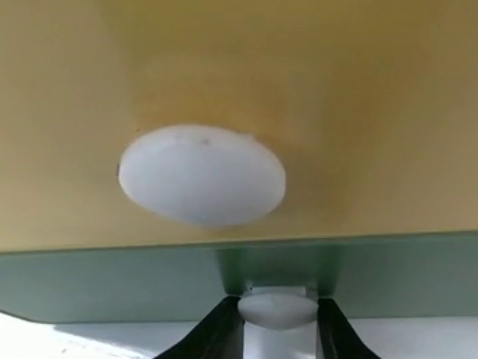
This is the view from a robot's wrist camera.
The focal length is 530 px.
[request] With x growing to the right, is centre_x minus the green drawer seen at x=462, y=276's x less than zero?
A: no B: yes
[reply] B
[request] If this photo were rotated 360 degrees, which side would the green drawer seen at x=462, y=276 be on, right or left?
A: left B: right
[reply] B
